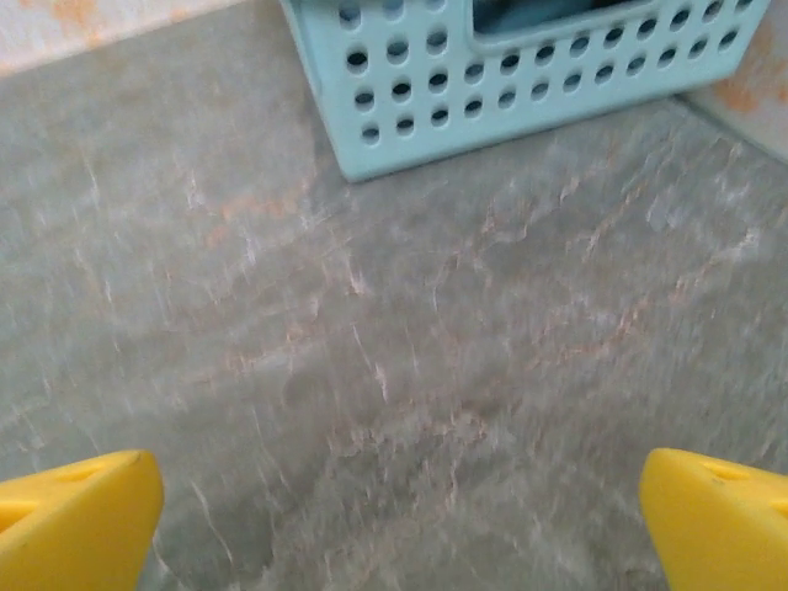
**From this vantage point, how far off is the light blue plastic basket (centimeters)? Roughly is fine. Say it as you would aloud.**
Eighteen centimetres.

